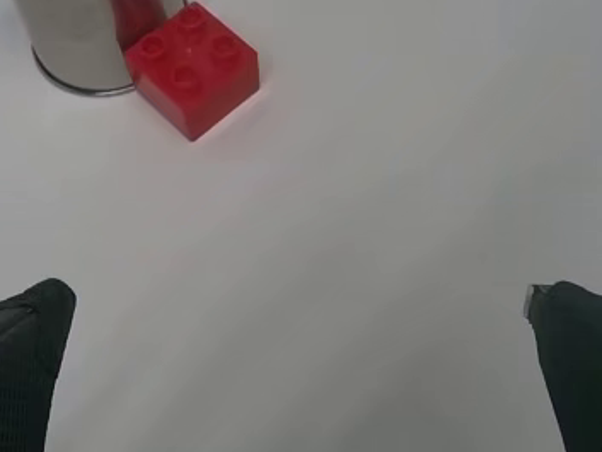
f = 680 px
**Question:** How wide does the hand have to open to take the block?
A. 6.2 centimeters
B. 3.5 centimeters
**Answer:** B.

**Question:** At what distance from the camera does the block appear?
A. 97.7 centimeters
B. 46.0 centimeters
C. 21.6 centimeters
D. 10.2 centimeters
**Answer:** C.

